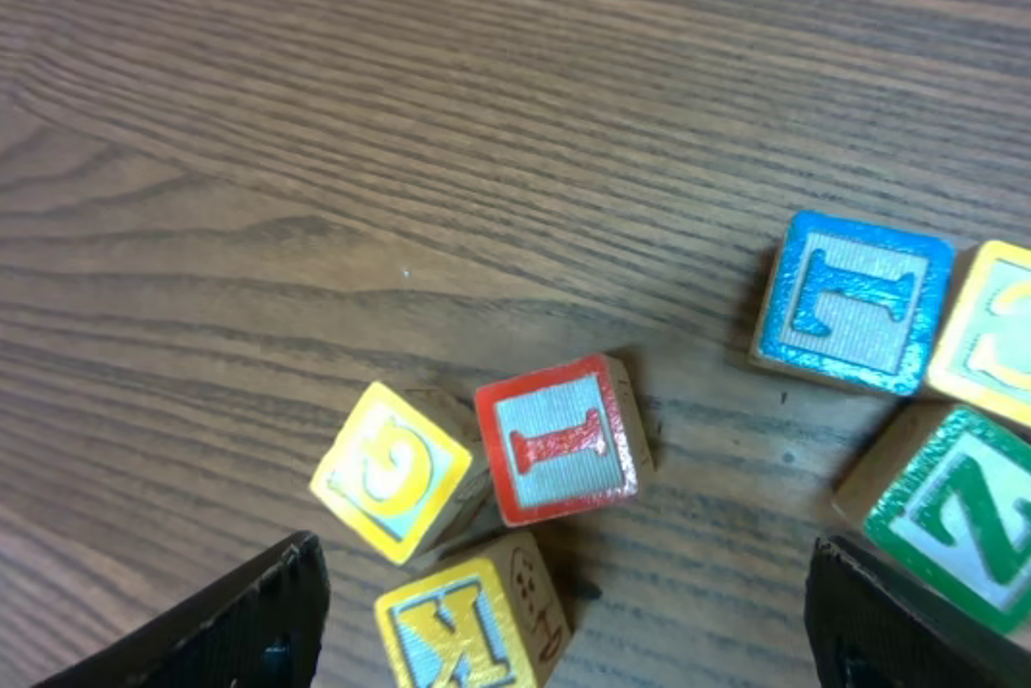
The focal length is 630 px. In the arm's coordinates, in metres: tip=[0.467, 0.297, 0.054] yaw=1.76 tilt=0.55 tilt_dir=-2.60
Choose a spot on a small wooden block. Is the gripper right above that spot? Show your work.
Small wooden block: pixel (565, 446)
Where the gripper would land: (596, 525)
Error right in the image ≈ -0.006 m
Error up in the image ≈ 0.015 m
Image right, in the arm's axes = (cos(yaw), sin(yaw)) = (cos(1.76), sin(1.76)) = (-0.188, 0.982)
Image up, in the arm's axes = (-sin(yaw), cos(yaw)) = (-0.982, -0.188)
Move = error right × image right + error up × image up = -0.006 × (-0.188, 0.982) + 0.015 × (-0.982, -0.188) = (-0.014, -0.009) m
New position = tip + move = (0.467, 0.297) + (-0.014, -0.009) = (0.453, 0.288) m
Length of the move = √((-0.014)² + (-0.009)²) = 0.017 m
Lined up (within 0.02 m)? 0.017 < 0.02, so yes
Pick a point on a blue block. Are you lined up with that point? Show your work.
Blue block: pixel (862, 274)
Where the gripper would land: (596, 525)
Error right in the image ≈ 0.051 m
Error up in the image ≈ 0.049 m
Image right, in the arm's axes = (cos(yaw), sin(yaw)) = (cos(1.76), sin(1.76)) = (-0.188, 0.982)
Image up, in the arm's axes = (-sin(yaw), cos(yaw)) = (-0.982, -0.188)
Move = error right × image right + error up × image up = 0.051 × (-0.188, 0.982) + 0.049 × (-0.982, -0.188) = (-0.058, 0.041) m
New position = tip + move = (0.467, 0.297) + (-0.058, 0.041) = (0.409, 0.338) m
Length of the move = √((-0.058)² + 0.041²) = 0.071 m
Lined up (within 0.02 m)? 0.071 ≥ 0.02, so no
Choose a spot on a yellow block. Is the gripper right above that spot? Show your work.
Yellow block: pixel (396, 465)
Where the gripper would land: (596, 525)
Error right in the image ≈ -0.044 m
Error up in the image ≈ 0.010 m
Image right, in the arm's axes = (cos(yaw), sin(yaw)) = (cos(1.76), sin(1.76)) = (-0.188, 0.982)
Image up, in the arm's axes = (-sin(yaw), cos(yaw)) = (-0.982, -0.188)
Move = error right × image right + error up × image up = -0.044 × (-0.188, 0.982) + 0.010 × (-0.982, -0.188) = (-0.002, -0.045) m
New position = tip + move = (0.467, 0.297) + (-0.002, -0.045) = (0.465, 0.252) m
Length of the move = √((-0.002)² + (-0.045)²) = 0.045 m
Lined up (within 0.02 m)? 0.045 ≥ 0.02, so no
